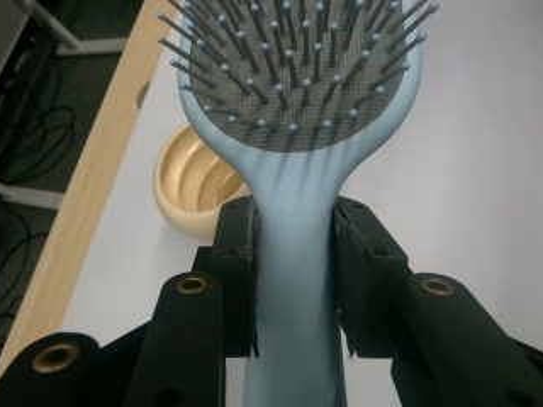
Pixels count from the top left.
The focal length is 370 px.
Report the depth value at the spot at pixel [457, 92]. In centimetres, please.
The spot at pixel [457, 92] sits about 33 centimetres away.
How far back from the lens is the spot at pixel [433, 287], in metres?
0.07 metres.
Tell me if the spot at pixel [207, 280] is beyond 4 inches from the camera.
No
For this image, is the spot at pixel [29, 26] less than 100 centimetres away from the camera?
No
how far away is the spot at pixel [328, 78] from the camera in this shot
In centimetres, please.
Somewhere near 10 centimetres.
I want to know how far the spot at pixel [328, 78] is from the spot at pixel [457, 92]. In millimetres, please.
The distance is about 287 millimetres.
